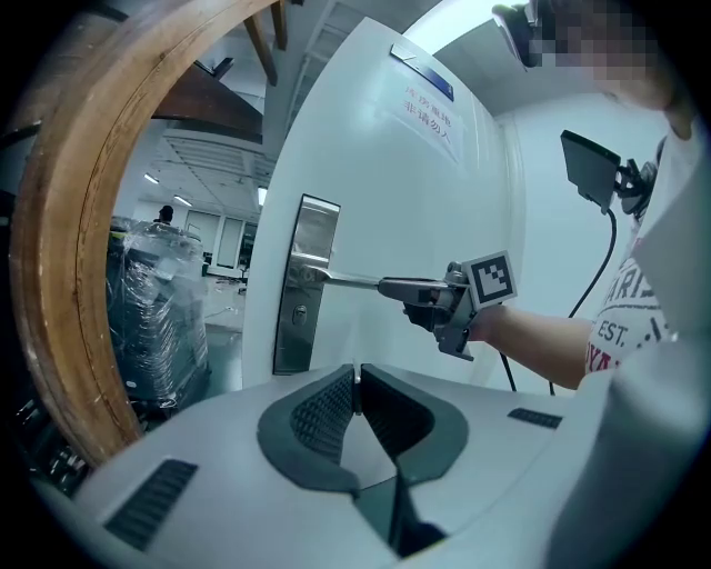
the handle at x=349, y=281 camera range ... 24.7 cm
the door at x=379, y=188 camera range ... 32.5 cm
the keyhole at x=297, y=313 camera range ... 28.6 cm
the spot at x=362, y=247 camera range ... 33.0 cm
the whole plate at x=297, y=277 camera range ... 27.7 cm
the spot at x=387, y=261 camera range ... 35.7 cm
